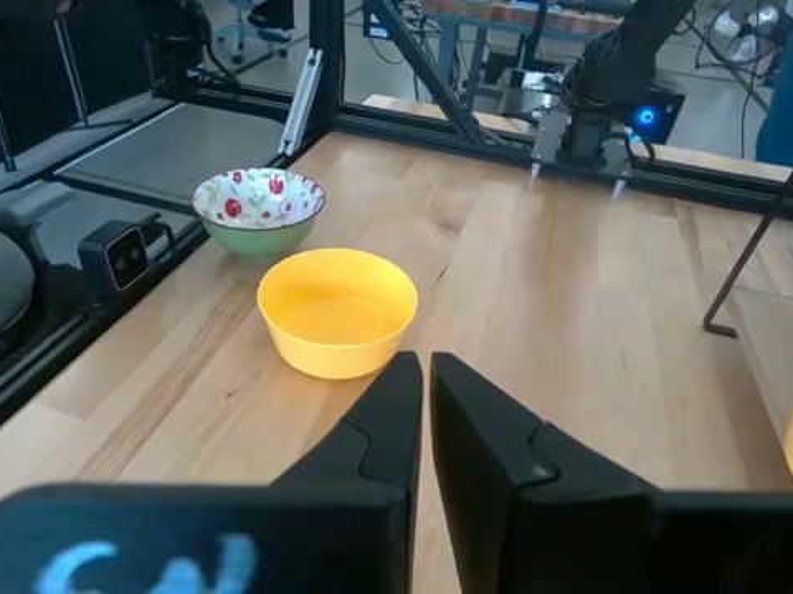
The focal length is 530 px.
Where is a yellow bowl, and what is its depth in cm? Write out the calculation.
Pixel: (334, 296)
Edge pixels: (263, 314), (413, 314)
Size in the image = 413 − 263 = 150 px
Real size ≈ 10.2 cm
Distance = focal length × real size / size in the image = 530 × 10.2 / 150 = 36.0 cm
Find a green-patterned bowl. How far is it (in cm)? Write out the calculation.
Pixel: (258, 205)
Edge pixels: (197, 212), (319, 212)
Size in the image = 319 − 197 = 122 px
Real size ≈ 9.5 cm
Distance = focal length × real size / size in the image = 530 × 9.5 / 122 = 41.3 cm
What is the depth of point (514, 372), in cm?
36.7
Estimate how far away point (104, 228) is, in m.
0.37
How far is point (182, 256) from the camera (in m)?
0.43
